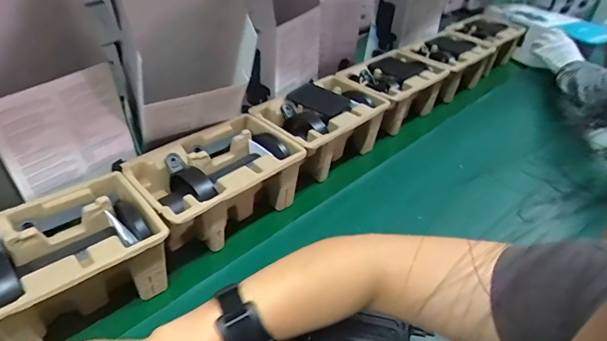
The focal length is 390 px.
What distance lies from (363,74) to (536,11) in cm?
76.0

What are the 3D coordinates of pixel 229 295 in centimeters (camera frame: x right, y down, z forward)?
(-6.5, 11.0, 34.5)

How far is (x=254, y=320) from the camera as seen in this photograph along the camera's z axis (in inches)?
12.89

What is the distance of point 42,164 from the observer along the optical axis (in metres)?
0.479

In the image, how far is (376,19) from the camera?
109.0 cm

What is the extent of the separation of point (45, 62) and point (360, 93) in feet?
1.675

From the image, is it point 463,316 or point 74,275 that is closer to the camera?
point 463,316

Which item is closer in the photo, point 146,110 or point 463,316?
point 463,316

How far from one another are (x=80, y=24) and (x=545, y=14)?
1.256 meters

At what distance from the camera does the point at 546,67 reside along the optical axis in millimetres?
1044

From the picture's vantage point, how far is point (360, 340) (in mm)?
430

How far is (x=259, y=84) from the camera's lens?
73.2 cm

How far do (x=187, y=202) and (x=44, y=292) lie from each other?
17.1cm

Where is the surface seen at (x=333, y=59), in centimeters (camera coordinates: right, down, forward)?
(6.7, -25.0, 88.6)

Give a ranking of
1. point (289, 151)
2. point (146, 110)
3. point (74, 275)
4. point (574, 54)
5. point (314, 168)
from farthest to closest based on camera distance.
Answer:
point (574, 54)
point (314, 168)
point (289, 151)
point (146, 110)
point (74, 275)

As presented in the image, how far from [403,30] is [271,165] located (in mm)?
705

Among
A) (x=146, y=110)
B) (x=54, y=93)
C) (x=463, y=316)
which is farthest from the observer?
(x=146, y=110)

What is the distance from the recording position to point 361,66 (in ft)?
2.785

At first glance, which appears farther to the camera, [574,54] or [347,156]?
[574,54]

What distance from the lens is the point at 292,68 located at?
756mm

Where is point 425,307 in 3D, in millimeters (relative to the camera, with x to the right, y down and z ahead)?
(105, 119, 341)

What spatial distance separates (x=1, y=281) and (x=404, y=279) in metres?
0.390

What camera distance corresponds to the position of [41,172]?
0.483 meters
